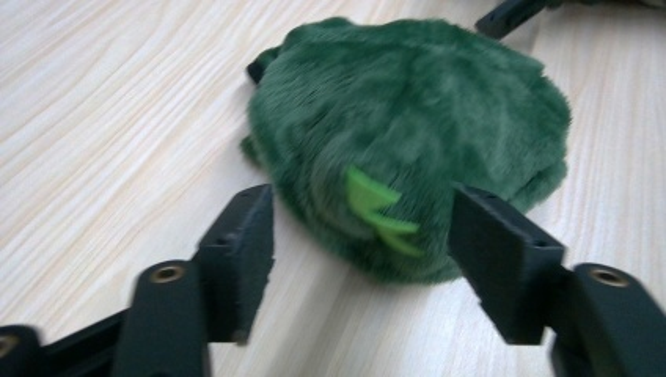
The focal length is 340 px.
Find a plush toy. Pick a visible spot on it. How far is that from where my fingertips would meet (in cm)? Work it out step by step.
Where the fingertips would meet: at (362, 211), depth ≈ 11.4 cm
Plush toy: at (417, 132), depth ≈ 12.9 cm
Forward = object depth − fingertip depth = 12.9 − 11.4 = 1.5 cm
Right of the fingertips ≈ 2.2 cm
Down from the fingertips ≈ -2.9 cm
Distance = √(forward² + right² + down²) = √(1.5² + 2.2² + (-2.9)²) = 3.9 cm
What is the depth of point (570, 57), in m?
0.254
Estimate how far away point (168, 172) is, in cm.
18.9
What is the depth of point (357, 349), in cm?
15.2
